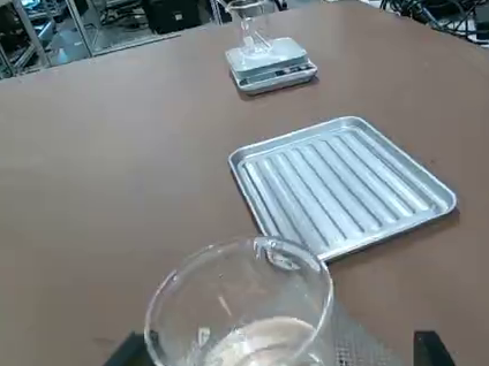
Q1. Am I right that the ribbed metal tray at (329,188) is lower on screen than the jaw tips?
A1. No.

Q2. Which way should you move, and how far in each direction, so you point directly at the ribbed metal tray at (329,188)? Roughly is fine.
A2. Right 0.03 m and up 0.00 m.

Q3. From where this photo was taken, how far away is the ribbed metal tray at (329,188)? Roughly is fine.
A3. 0.52 m.

